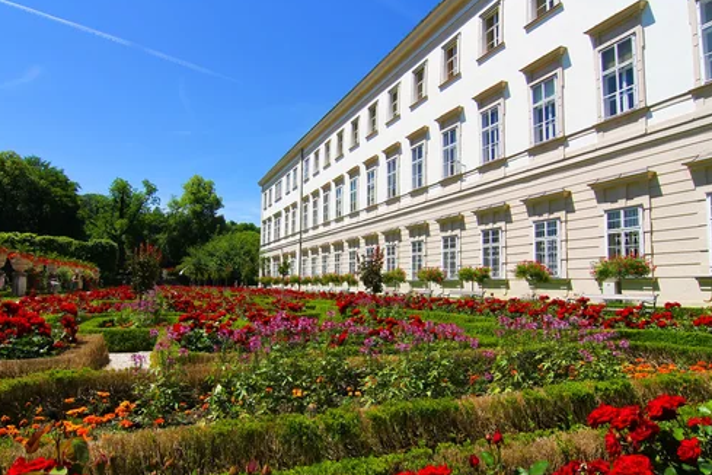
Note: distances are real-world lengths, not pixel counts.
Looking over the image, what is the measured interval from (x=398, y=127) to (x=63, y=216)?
143ft

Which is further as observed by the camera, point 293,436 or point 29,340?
point 29,340

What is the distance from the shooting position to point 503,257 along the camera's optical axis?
1679 centimetres

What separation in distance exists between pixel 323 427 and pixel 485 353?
290 centimetres

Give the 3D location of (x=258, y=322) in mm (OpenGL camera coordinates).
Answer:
(-1338, -1163, -6250)

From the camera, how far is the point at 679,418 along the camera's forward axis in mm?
3102

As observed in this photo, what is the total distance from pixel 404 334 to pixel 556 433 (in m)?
3.32

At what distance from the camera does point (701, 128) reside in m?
11.1

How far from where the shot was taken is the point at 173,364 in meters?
4.83

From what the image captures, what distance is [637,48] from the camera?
12.6 metres

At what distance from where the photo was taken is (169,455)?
2792mm

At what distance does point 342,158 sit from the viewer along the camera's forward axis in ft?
107

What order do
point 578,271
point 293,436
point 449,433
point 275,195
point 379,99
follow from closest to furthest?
point 293,436, point 449,433, point 578,271, point 379,99, point 275,195

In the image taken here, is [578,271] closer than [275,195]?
Yes

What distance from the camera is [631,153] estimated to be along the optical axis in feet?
41.6

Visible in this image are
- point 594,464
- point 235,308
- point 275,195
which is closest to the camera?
point 594,464

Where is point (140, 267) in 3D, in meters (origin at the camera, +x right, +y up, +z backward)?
(-6.88, -0.95, -14.39)

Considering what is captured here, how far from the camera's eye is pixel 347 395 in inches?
189

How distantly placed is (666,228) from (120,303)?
14.7m

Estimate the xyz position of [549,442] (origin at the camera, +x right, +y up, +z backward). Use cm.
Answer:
(115, -123, -285)

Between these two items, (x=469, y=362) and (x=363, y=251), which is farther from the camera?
(x=363, y=251)

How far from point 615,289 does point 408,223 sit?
11.5 m

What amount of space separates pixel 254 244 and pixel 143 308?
47194 mm
